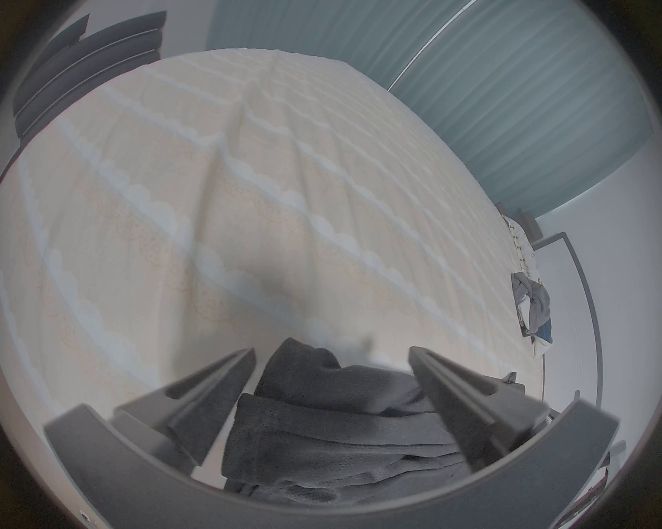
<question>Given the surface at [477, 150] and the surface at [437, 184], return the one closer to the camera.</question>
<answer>The surface at [437, 184].</answer>
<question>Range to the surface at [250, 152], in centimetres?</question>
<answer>13.6cm.</answer>
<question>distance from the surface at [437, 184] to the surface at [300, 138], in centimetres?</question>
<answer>31.9cm.</answer>
